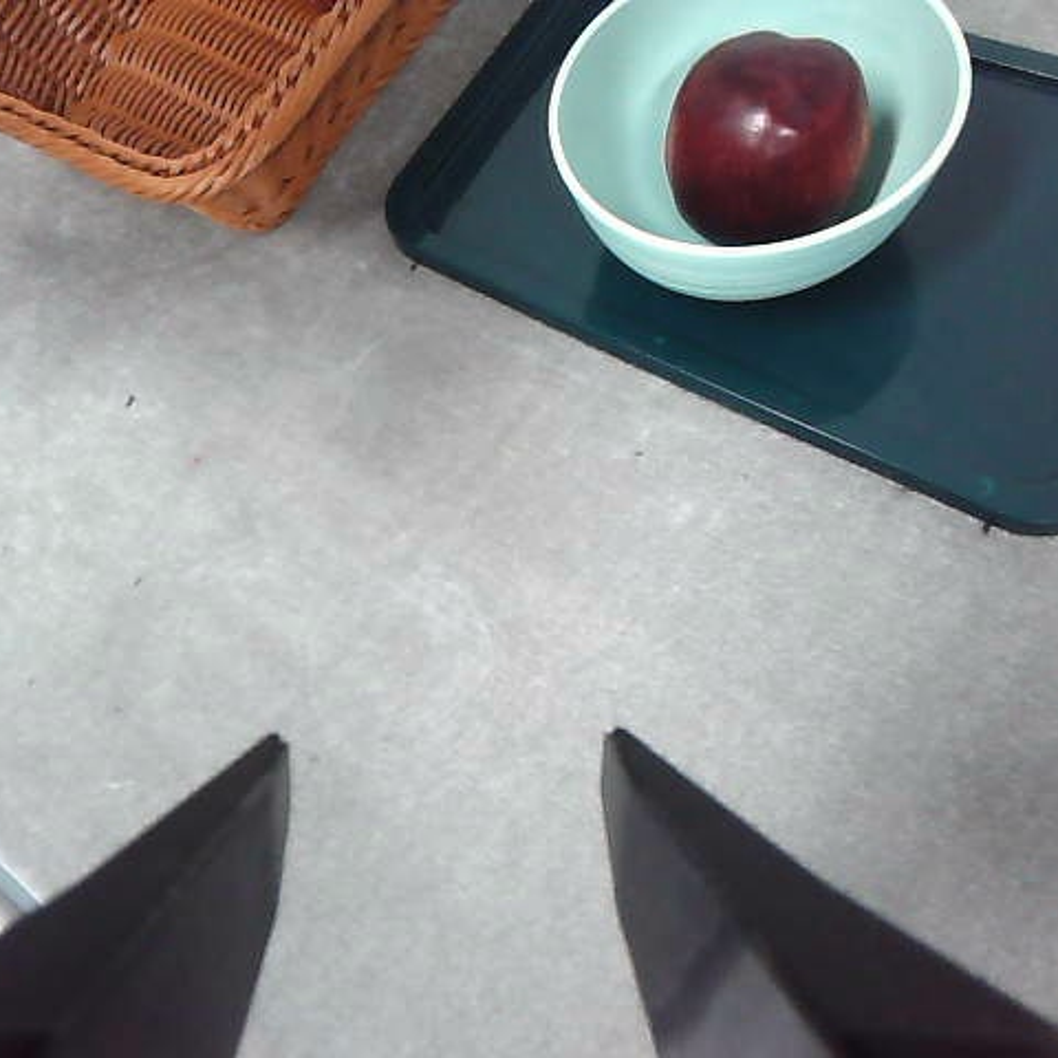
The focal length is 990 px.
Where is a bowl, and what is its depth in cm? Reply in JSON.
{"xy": [600, 157], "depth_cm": 33.5}
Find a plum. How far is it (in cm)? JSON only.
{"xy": [768, 133], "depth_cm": 29.4}
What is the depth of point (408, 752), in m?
0.30
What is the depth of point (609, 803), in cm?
11.3
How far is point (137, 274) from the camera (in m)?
0.41
